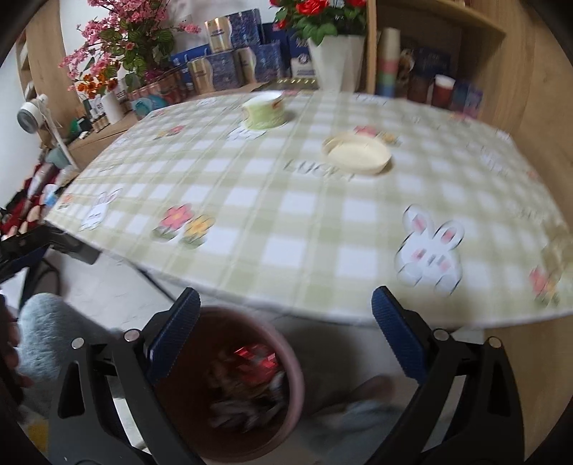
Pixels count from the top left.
Compare the depth of the spot at pixel 127,227 and the cup seen at 263,108. Which is farther?
Answer: I'd go with the cup seen at 263,108.
I'm wondering how far the spot at pixel 309,268 is from the spot at pixel 127,227. (Unit: centimetres)
Answer: Around 24.1 centimeters, point to point.
How far is the spot at pixel 309,268 from me, looking through this camera in centimetres?
Answer: Around 18.3 centimeters.
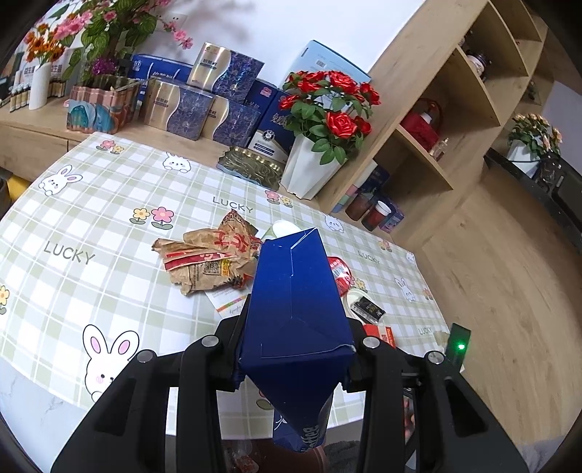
Compare the depth of the spot at pixel 403,99 and the blue box seen at 295,302. Which is farther?
Answer: I'd go with the spot at pixel 403,99.
I'm wondering how far the blue box seen at 295,302 is from the spot at pixel 430,283. (Unit: centimetres)
Answer: Around 95.7 centimeters, point to point.
How far is the spot at pixel 405,210 from me, looking through this camera in centimetres?
Answer: Around 91.4 centimeters.
